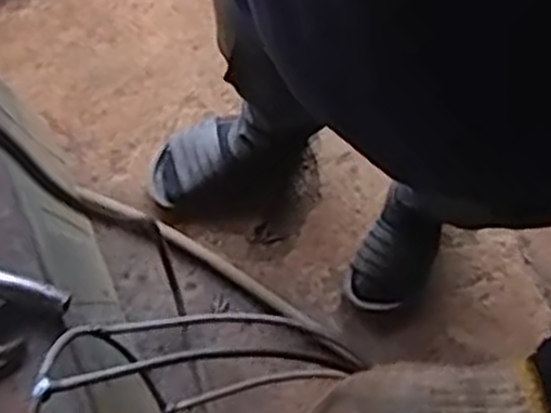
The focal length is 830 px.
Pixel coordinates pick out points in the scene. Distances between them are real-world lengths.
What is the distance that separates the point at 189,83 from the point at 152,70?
0.212ft

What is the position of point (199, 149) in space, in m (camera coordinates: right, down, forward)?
(-0.113, -0.087, 1.243)

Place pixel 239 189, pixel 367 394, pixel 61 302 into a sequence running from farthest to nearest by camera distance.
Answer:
pixel 239 189
pixel 61 302
pixel 367 394

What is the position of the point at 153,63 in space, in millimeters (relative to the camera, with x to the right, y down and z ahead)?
(-195, -230, 1313)

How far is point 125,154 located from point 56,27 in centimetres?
24.0

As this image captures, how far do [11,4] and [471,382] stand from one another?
3.830 ft

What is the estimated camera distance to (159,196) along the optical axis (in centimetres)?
126.7

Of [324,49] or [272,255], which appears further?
[272,255]

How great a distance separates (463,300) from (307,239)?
0.820 ft

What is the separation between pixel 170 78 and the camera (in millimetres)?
1310

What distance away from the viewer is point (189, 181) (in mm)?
1243

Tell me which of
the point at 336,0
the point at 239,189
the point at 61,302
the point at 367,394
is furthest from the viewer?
the point at 239,189

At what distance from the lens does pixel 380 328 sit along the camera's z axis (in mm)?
1269

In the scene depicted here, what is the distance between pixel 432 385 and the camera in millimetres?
341

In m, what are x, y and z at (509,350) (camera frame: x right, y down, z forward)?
(0.341, 0.206, 1.245)

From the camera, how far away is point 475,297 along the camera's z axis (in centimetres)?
127.0

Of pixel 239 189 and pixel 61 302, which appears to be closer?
pixel 61 302

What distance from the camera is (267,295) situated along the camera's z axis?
1281 mm

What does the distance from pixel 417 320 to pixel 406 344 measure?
39 millimetres

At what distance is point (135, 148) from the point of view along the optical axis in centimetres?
129.4

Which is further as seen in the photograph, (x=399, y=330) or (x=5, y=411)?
(x=399, y=330)

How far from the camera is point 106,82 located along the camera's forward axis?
1308 millimetres

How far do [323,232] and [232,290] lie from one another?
0.535 feet
